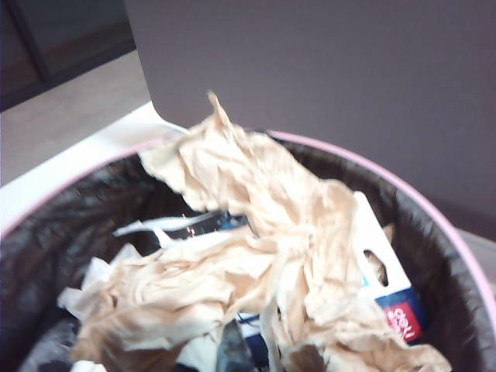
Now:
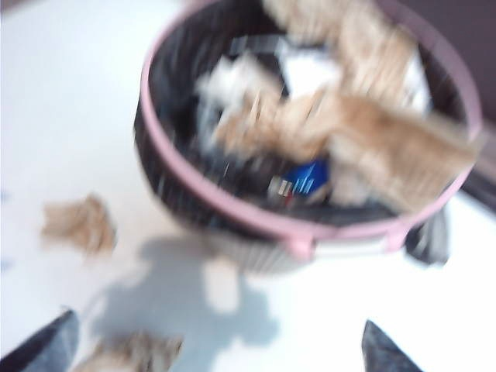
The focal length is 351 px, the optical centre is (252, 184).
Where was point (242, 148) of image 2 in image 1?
out of view
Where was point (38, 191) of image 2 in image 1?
out of view
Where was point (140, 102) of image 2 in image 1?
out of view
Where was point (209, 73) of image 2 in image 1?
[80, 284]
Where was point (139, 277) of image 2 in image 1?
out of view
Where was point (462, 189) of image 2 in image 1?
out of view
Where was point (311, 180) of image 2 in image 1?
out of view
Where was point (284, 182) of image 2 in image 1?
out of view
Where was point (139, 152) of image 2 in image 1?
out of view
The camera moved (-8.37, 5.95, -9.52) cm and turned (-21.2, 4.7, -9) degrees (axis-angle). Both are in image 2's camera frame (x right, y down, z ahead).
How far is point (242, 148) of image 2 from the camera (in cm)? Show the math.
Same point in image 1: out of view, so can't triangulate
Depth by eye ≈ 25.8 cm
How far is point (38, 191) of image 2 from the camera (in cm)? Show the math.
Same point in image 1: out of view, so can't triangulate
Depth by eye ≈ 47.4 cm
